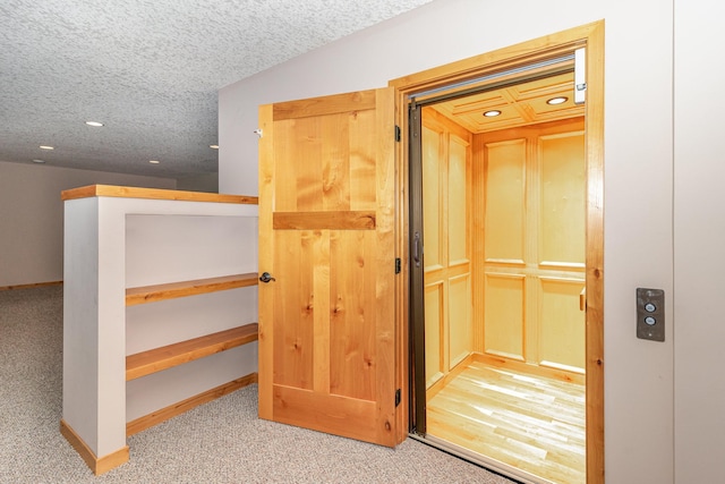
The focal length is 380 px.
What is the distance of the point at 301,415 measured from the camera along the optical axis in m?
2.38

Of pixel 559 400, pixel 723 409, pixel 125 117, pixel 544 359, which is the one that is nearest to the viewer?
pixel 723 409

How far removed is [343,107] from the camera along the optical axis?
2240mm

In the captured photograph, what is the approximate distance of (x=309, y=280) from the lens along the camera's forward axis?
2355 mm

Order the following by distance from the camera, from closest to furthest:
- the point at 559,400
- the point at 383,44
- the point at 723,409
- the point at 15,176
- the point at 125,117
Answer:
the point at 723,409 → the point at 383,44 → the point at 559,400 → the point at 125,117 → the point at 15,176

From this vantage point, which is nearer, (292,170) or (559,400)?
(292,170)

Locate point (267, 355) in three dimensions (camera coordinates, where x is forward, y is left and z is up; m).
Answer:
(2.48, 0.62, -0.74)

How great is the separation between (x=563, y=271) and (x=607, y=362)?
6.26 ft

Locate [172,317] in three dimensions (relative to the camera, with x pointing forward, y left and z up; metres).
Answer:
(2.61, 1.32, -0.53)

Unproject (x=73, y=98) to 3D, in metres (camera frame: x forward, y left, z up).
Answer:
(3.57, 2.75, 1.36)

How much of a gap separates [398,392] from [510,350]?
1.79 meters

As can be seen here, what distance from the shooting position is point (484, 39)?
1881mm

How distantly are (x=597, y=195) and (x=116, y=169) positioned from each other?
30.4 ft

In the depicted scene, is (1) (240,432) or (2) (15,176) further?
(2) (15,176)

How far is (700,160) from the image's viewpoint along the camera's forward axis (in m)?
1.38

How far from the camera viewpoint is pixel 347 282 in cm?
226

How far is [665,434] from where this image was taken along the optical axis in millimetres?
1466

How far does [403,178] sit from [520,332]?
7.13ft

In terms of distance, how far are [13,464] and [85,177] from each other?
26.2 ft

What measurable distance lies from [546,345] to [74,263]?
3.64 metres

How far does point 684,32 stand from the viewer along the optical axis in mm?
1394

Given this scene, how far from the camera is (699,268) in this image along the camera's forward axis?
54.8 inches
